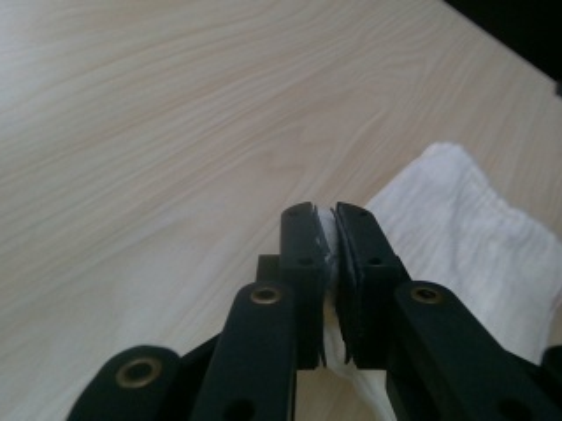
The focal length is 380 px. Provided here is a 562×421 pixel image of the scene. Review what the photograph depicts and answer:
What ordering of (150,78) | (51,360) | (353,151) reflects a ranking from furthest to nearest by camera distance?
(353,151) > (150,78) > (51,360)

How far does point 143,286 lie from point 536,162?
1.200 feet

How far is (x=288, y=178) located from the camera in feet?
0.775

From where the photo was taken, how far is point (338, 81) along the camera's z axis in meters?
0.317

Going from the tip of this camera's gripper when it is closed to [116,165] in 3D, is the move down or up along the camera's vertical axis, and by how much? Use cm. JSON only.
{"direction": "up", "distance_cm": 3.1}

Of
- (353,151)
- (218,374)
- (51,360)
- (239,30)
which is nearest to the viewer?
(218,374)

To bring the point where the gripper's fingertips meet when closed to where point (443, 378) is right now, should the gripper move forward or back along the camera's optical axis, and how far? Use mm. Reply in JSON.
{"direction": "back", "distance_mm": 63}

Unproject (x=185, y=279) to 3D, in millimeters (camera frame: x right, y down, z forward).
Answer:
(-44, 32, 178)

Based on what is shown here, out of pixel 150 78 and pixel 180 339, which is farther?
pixel 150 78

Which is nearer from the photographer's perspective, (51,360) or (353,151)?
(51,360)

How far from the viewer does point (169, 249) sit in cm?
18.4

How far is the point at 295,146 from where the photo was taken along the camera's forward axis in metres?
0.254

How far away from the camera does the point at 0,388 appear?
135 mm

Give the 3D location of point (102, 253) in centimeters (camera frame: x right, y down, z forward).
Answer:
(-8.0, 1.9, 17.2)

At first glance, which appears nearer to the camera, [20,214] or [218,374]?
[218,374]

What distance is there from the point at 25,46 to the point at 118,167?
0.101 meters

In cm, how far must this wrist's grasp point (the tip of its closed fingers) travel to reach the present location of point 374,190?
15.4

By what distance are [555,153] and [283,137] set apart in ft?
1.001

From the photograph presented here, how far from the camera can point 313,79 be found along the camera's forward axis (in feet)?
1.001

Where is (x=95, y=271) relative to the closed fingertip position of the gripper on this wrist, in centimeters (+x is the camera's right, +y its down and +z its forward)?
(-9.3, 1.9, 5.4)

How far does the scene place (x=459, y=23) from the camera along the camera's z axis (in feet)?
1.604

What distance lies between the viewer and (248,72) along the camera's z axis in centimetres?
28.2

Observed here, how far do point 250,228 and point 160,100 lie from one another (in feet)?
0.332

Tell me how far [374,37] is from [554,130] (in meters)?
0.223

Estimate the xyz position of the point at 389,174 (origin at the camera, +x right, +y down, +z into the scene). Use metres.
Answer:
(0.077, -0.026, 0.271)

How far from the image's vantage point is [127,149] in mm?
208
